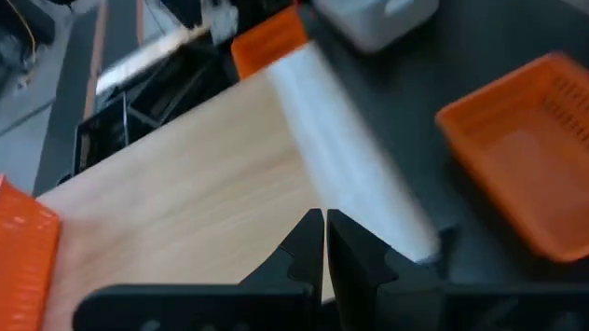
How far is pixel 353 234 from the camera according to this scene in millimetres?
82

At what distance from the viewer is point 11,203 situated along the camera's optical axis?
23.3cm

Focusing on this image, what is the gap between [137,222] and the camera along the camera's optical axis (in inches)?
9.41

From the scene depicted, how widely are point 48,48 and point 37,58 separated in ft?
0.495

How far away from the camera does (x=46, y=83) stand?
2.797m

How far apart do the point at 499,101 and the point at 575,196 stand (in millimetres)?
105

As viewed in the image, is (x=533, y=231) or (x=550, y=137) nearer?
(x=533, y=231)

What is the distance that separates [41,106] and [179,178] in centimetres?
320.0

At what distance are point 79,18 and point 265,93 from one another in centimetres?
397.9

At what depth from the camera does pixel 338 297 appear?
3.33 inches

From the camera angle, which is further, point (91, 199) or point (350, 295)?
point (91, 199)

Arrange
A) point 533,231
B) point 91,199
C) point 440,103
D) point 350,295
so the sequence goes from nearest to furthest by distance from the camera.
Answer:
point 350,295 < point 533,231 < point 91,199 < point 440,103

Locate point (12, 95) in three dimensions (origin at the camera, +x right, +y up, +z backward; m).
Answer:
(-2.731, 0.677, -2.929)

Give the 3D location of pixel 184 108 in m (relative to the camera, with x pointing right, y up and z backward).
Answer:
(-0.184, 0.095, -0.508)

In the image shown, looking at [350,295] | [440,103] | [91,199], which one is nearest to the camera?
[350,295]

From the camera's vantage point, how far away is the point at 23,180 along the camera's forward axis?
7.134ft

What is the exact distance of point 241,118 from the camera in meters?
0.251

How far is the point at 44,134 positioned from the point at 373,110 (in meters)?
2.871

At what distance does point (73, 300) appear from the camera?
8.84 inches

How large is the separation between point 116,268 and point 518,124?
1.277 feet

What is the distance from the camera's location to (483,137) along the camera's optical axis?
0.310 meters

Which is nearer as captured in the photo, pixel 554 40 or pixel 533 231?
pixel 533 231

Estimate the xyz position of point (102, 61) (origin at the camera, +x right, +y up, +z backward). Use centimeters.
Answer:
(-160.0, 86.8, -250.9)
